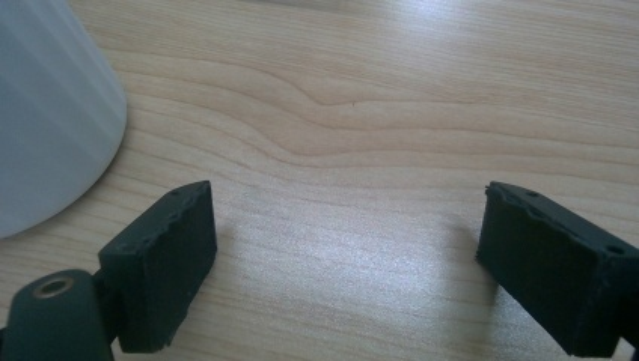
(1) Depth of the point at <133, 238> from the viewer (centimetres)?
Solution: 6.1 cm
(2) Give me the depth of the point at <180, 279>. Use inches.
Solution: 2.7 in
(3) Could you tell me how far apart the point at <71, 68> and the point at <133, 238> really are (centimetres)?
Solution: 6.2 cm
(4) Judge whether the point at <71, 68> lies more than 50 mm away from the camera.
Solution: yes
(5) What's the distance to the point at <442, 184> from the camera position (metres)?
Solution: 0.113 m
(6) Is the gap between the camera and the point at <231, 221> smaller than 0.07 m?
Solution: no
